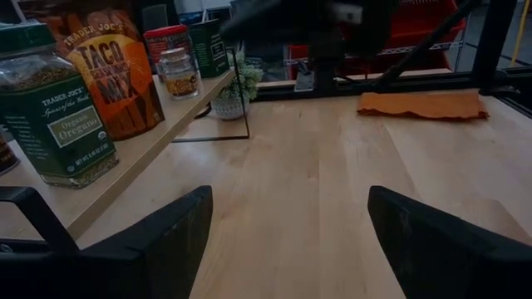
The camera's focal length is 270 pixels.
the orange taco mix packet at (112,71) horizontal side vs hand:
left
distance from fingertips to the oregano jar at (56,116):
17 cm
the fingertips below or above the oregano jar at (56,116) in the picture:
below
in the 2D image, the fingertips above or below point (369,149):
below
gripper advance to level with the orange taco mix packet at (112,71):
15 cm
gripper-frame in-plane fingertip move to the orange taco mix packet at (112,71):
left by 15 cm and up by 4 cm
